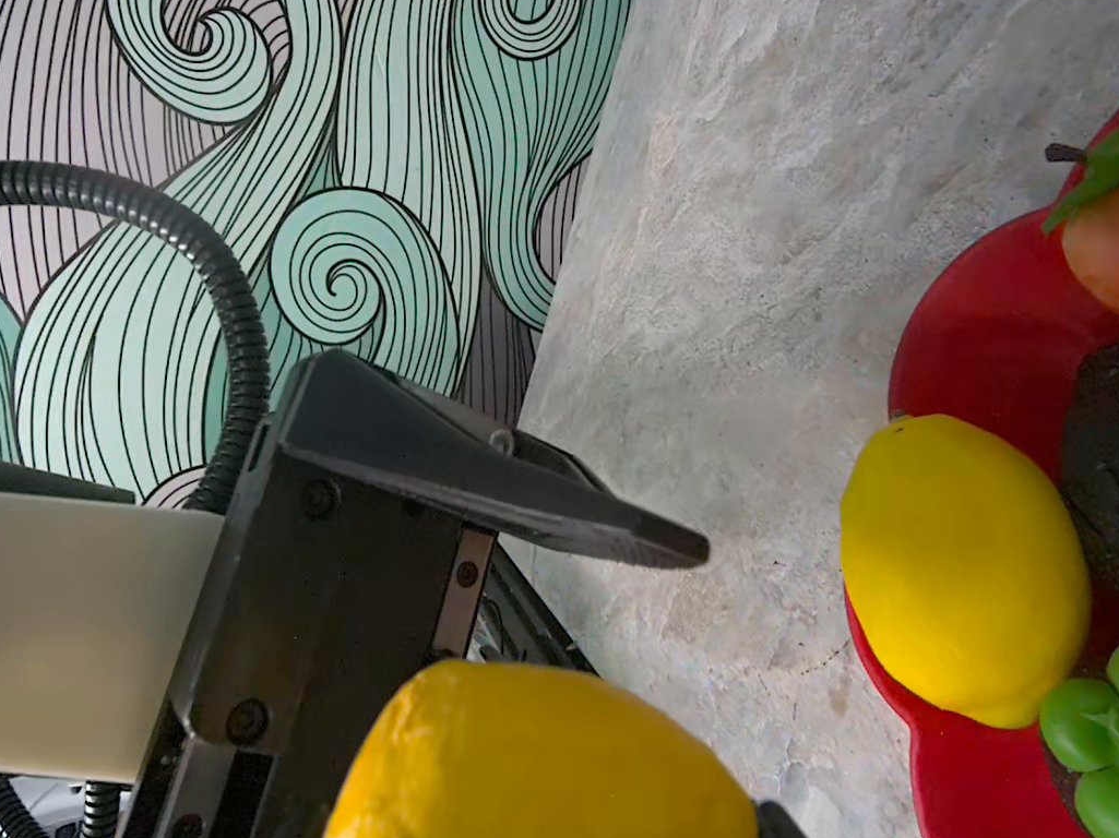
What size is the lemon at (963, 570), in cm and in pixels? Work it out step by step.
Actual size ≈ 7.4 cm
Opposite edges: (910, 691), (1017, 450)
Size in pixels = √((1017 - 910)² + (691 - 450)²) = 264 px
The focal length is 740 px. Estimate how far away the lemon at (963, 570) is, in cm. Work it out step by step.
Distance = focal length × actual size / size in pixels = 740 × 7.4 / 264 = 20.7 cm
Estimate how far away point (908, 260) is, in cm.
33.9
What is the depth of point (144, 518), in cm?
13.7
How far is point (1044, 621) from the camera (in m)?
0.20
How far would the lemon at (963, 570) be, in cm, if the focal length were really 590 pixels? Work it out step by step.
Distance = focal length × actual size / size in pixels = 590 × 7.4 / 264 = 16.5 cm
